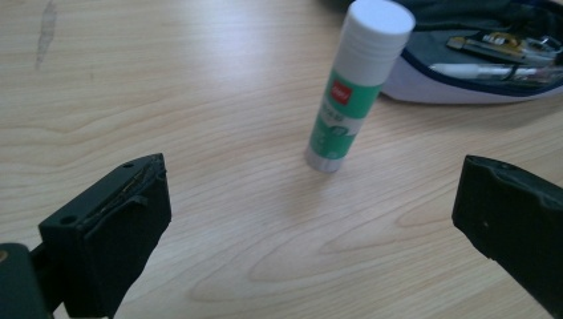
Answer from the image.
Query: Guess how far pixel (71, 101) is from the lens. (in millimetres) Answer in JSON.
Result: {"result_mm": 189}
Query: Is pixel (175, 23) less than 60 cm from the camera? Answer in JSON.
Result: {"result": true}
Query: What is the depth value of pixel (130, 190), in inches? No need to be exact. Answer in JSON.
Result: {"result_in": 3}
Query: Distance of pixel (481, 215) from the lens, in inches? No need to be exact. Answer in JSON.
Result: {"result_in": 3}
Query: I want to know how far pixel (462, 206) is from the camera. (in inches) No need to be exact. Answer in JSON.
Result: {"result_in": 3}
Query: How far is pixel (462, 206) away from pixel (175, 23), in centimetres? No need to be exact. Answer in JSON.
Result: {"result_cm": 26}
